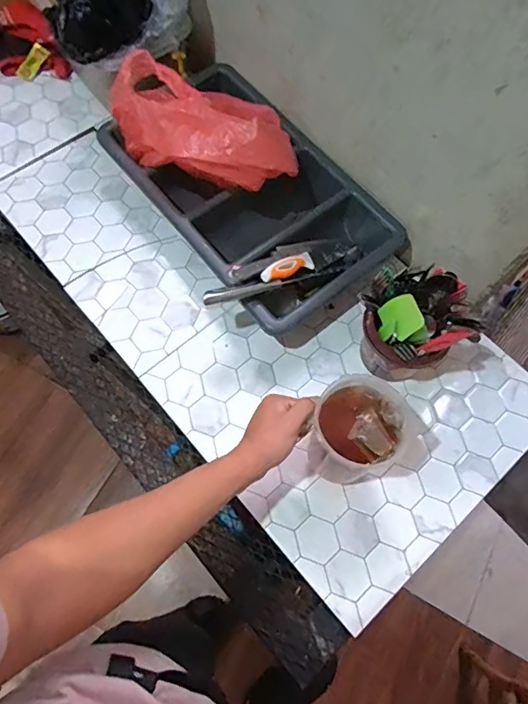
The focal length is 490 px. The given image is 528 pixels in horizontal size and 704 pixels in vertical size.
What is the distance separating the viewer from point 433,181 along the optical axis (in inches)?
28.32

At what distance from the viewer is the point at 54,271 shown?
2.797 ft

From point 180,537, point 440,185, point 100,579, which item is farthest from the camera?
point 440,185

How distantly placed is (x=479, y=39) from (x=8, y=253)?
0.797 m

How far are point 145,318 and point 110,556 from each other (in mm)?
463

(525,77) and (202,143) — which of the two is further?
(202,143)

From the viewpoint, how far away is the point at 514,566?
1.359 m

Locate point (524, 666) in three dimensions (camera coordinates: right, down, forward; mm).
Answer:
(655, 791, 1225)

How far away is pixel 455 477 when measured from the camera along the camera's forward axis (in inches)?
29.37

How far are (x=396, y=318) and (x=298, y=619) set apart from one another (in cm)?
43.5

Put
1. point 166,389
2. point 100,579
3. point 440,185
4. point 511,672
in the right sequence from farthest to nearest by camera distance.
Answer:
point 511,672 > point 166,389 > point 440,185 > point 100,579

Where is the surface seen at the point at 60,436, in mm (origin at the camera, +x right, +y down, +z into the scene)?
(-614, 256, 1473)

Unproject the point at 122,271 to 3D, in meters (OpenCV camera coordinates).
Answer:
(-0.249, -0.142, 0.860)

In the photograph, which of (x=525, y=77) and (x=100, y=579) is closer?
(x=100, y=579)

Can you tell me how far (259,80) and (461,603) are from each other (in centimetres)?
135.7

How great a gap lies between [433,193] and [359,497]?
46.7cm

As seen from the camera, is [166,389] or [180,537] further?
[166,389]

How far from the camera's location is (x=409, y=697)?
49.34 inches

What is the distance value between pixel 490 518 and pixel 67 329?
1274 millimetres

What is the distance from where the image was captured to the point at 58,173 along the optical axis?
0.943m

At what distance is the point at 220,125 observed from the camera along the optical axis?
2.343ft

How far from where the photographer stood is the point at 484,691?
1.230 meters

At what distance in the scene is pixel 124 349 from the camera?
808 millimetres
